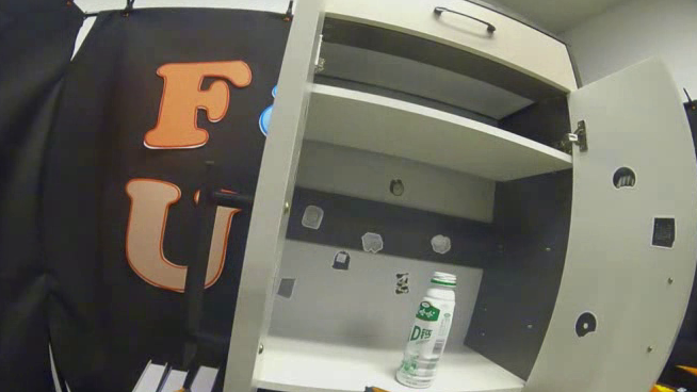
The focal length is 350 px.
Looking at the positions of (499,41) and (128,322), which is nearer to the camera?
(499,41)

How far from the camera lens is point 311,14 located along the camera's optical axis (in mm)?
180

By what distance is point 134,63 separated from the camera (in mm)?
837

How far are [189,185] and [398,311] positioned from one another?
2.008ft

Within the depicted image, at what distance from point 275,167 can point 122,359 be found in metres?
0.913

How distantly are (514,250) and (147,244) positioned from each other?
2.837 ft

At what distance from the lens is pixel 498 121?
80.4 centimetres

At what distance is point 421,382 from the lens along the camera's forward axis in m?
0.435

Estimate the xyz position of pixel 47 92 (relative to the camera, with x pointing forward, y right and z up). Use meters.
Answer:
(0.621, -0.788, 0.365)

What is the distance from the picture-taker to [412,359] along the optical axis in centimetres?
44.7

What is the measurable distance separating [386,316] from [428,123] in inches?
18.36

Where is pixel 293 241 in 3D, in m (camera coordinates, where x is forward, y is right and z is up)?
(0.692, -0.113, -0.106)

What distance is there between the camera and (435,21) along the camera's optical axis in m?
0.506

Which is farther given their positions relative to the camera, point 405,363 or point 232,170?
point 232,170

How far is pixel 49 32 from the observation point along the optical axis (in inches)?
23.33

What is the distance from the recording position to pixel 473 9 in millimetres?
527

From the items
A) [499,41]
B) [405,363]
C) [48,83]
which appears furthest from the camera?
[48,83]

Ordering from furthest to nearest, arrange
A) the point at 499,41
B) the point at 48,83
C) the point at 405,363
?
the point at 48,83 → the point at 499,41 → the point at 405,363

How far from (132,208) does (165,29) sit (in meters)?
0.708

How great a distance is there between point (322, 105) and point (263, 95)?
0.465m

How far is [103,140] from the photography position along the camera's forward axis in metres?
0.762

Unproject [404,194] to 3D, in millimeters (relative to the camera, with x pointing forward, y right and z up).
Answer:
(753, 125, 6)
